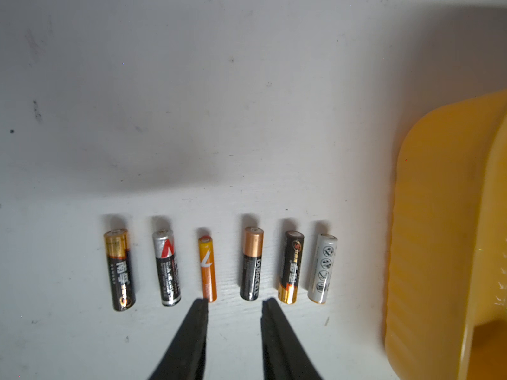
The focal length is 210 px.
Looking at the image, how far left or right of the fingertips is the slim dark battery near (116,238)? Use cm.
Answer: Looks like 7.6 cm left.
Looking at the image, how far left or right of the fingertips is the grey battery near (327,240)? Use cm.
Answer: Looks like 6.6 cm right.
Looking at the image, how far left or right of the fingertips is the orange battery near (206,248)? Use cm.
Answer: Looks like 2.1 cm left.
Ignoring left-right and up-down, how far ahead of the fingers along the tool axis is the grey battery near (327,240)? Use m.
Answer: 0.061 m from the fingertips.
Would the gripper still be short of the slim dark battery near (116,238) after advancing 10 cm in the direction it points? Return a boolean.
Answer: false
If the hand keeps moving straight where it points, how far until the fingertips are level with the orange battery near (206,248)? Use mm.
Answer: I'd say 50 mm.
